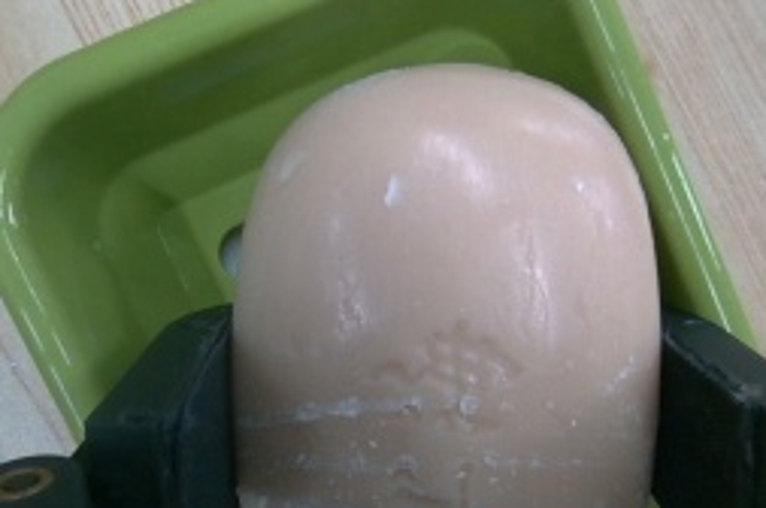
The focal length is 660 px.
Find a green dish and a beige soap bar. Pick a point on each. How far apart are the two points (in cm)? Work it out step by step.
Green dish: pixel (128, 137), depth ≈ 9.7 cm
Beige soap bar: pixel (446, 294), depth ≈ 7.5 cm
Difference across the image ≈ 5.2 cm
Depth difference = 9.7 − 7.5 = 2.2 cm
Straight-line distance = √(difference across the image² + depth difference²) = √(5.2² + 2.2²) = 5.6 cm
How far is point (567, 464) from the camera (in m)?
0.080
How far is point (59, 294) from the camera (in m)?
0.088
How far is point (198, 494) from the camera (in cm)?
7.4
